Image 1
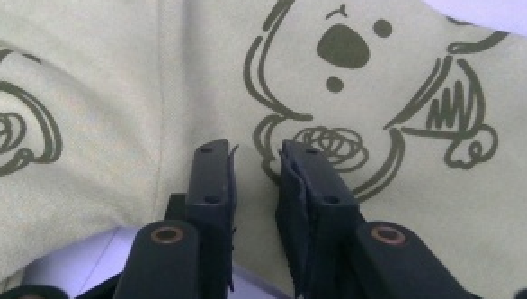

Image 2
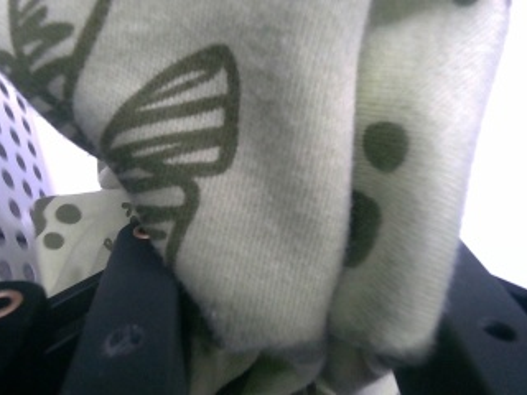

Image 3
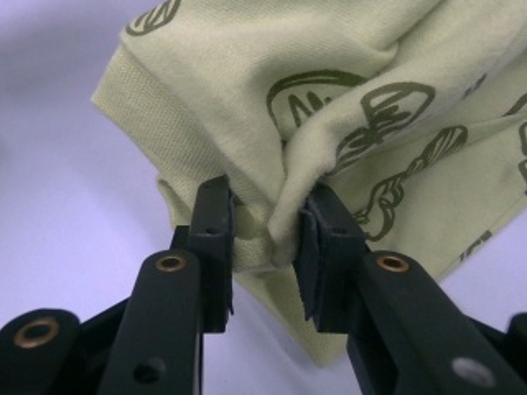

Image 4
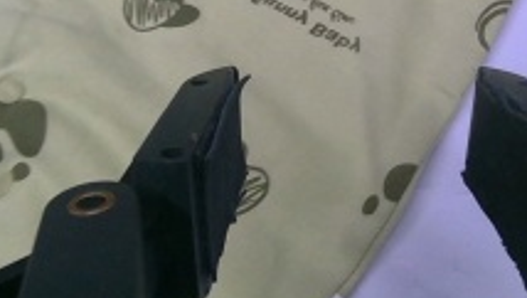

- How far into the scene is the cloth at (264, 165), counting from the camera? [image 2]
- 0.058 meters
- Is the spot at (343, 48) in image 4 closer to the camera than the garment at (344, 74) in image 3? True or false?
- false
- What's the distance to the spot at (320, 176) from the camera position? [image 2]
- 0.056 meters
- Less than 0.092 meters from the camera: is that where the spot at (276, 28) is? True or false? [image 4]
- false
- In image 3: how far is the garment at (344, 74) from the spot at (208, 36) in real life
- 0.037 meters
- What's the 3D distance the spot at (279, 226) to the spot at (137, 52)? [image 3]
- 0.058 meters
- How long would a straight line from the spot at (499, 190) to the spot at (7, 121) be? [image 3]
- 0.235 meters
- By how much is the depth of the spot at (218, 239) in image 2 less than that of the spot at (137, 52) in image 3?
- 0.029 meters
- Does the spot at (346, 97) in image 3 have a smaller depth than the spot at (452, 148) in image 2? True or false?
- false
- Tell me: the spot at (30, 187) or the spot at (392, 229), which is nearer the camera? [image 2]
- the spot at (392, 229)
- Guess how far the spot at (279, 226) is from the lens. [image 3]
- 0.092 meters
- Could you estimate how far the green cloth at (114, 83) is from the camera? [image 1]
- 0.109 meters
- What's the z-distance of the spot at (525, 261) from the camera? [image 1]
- 0.115 meters
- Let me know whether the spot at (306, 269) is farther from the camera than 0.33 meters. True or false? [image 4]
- false
